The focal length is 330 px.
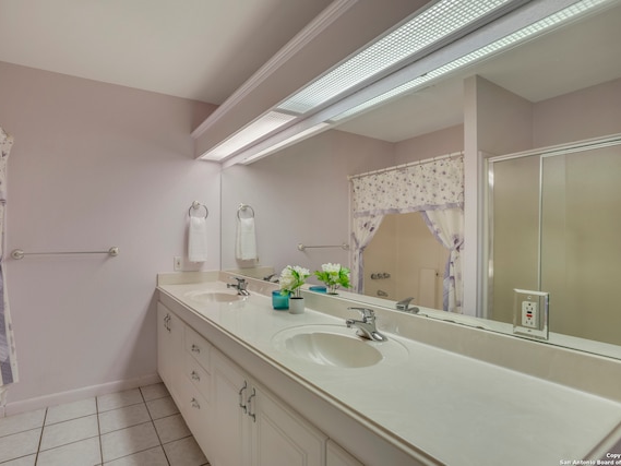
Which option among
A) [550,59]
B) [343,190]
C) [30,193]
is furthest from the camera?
[30,193]

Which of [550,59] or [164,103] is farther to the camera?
[164,103]

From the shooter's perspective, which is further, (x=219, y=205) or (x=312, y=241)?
(x=219, y=205)

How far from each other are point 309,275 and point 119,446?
1.49 m

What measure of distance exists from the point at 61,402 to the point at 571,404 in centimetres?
300

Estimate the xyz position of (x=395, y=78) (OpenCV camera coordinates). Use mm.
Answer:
(342, -625, 1337)

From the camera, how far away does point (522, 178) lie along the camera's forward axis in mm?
1120

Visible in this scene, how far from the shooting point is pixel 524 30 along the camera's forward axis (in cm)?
101

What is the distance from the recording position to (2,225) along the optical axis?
2.03m

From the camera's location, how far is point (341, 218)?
1.83m

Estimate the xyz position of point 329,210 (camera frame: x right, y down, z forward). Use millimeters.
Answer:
(106, -134, 1922)

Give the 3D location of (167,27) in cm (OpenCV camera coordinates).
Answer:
(-81, -116, 184)

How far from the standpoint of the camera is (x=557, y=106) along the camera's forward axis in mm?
1023

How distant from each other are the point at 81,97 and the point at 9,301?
1.51 m

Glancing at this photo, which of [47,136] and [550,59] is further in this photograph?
[47,136]

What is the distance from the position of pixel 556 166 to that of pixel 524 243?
260mm

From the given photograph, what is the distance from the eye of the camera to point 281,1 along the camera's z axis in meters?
1.64

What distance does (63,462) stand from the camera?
69.3 inches

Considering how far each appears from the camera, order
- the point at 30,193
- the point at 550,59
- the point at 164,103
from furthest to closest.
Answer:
1. the point at 164,103
2. the point at 30,193
3. the point at 550,59

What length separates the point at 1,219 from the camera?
200 centimetres

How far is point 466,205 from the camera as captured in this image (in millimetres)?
1270

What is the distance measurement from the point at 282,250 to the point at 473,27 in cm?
162

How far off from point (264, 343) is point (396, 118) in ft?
3.74
